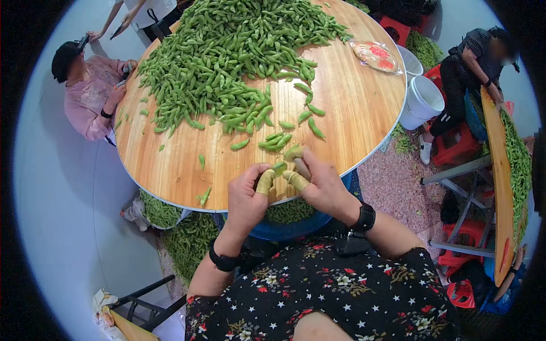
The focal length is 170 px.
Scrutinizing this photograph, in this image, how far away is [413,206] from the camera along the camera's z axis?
0.976m

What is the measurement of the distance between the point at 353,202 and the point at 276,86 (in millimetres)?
314

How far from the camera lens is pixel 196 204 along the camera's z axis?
0.338 metres

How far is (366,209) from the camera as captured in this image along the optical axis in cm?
25.5

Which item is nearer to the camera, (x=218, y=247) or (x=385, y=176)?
(x=218, y=247)

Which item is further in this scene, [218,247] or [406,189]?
[406,189]

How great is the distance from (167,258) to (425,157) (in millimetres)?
2151

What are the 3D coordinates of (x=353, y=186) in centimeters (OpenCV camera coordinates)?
(24.0, 4.5, 53.2)

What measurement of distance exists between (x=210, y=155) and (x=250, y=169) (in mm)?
142

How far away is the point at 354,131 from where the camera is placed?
348 millimetres

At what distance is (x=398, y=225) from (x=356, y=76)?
0.376 meters

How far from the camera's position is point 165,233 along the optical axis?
103.3 centimetres

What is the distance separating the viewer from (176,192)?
35.3 centimetres

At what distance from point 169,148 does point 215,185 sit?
174 mm

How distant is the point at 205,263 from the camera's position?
276 mm

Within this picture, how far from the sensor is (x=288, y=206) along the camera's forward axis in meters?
0.560

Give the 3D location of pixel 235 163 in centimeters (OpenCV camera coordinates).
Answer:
(-9.2, -1.8, 35.3)

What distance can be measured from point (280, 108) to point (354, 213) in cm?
26.6

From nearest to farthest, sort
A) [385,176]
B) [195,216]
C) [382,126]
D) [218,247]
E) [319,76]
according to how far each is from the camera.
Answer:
[218,247] → [382,126] → [319,76] → [195,216] → [385,176]

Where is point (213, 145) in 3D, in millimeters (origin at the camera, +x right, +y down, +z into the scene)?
(-147, -60, 366)

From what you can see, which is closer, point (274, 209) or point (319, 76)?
point (319, 76)

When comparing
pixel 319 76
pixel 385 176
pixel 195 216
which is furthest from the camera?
pixel 385 176

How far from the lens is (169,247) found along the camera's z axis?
3.454 feet
